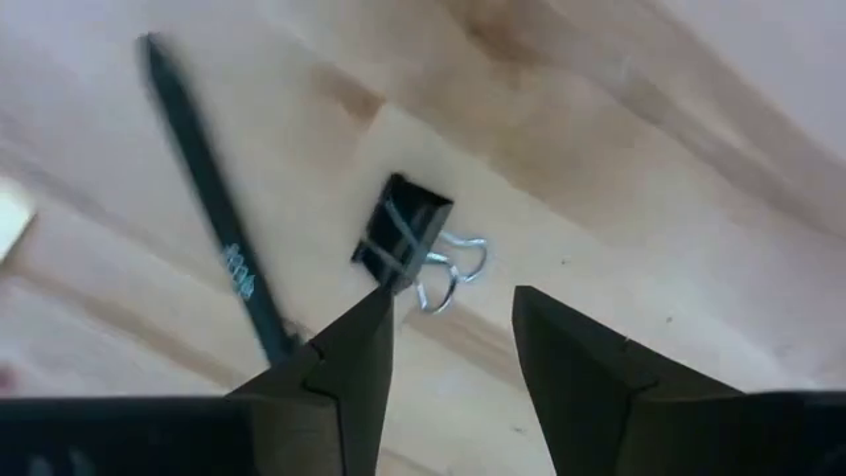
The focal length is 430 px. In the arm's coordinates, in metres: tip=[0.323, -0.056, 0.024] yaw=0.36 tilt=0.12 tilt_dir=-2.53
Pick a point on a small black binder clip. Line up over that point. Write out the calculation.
Small black binder clip: at (402, 237)
Where the gripper would land: (466, 256)
Gap right in the picture ≈ -0.018 m
Gap up in the picture ≈ 0.011 m
Picture right, in the arm's axes = (cos(yaw), sin(yaw)) = (cos(0.36), sin(0.36)) = (0.936, 0.352)
Picture up, in the arm's axes = (-sin(yaw), cos(yaw)) = (-0.352, 0.936)
Move = gap right × picture right + gap up × picture up = -0.018 × (0.936, 0.352) + 0.011 × (-0.352, 0.936) = (-0.021, 0.004) m
New position = tip + move = (0.323, -0.056) + (-0.021, 0.004) = (0.302, -0.052) m
Distance to move = √((-0.021)² + 0.004²) = 0.021 m
Lined up before moving (within 0.02 m)? 0.021 ≥ 0.02, so no
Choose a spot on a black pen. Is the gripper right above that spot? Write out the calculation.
Black pen: at (222, 217)
Where the gripper would land: (466, 256)
Gap right in the picture ≈ -0.076 m
Gap up in the picture ≈ 0.014 m
Picture right, in the arm's axes = (cos(yaw), sin(yaw)) = (cos(0.36), sin(0.36)) = (0.936, 0.352)
Picture up, in the arm's axes = (-sin(yaw), cos(yaw)) = (-0.352, 0.936)
Move = gap right × picture right + gap up × picture up = -0.076 × (0.936, 0.352) + 0.014 × (-0.352, 0.936) = (-0.076, -0.014) m
New position = tip + move = (0.323, -0.056) + (-0.076, -0.014) = (0.247, -0.070) m
Distance to move = √((-0.076)² + (-0.014)²) = 0.077 m
Lined up (within 0.02 m)? 0.077 ≥ 0.02, so no
